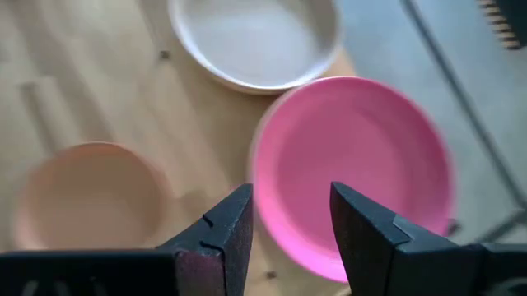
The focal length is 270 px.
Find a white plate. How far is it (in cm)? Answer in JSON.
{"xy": [262, 42], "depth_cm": 31.0}
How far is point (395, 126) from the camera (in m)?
0.279
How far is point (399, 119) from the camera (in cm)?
27.6
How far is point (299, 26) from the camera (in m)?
0.324
